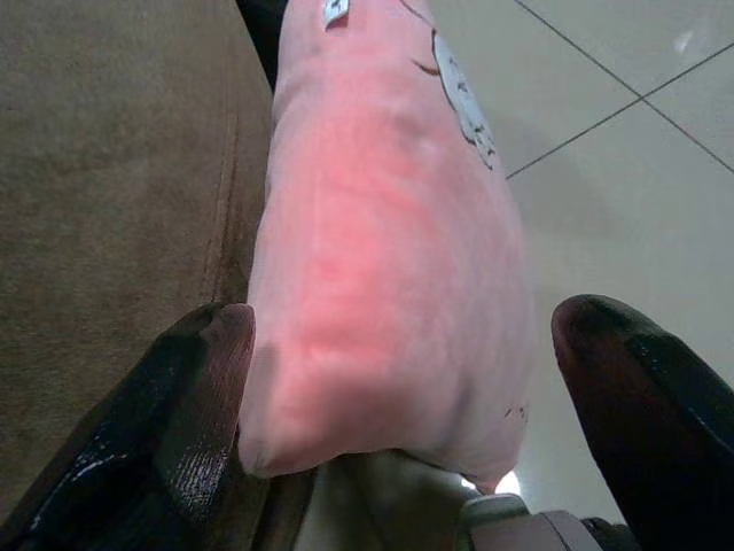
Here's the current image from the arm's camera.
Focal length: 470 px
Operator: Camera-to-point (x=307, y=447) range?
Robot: It's 11.6 cm away.
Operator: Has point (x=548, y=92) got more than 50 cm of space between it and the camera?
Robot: Yes.
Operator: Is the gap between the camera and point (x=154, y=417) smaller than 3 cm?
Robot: No.
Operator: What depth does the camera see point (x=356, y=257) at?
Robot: Approximately 13.4 cm.
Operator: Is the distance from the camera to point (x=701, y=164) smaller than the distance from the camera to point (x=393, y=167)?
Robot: No.
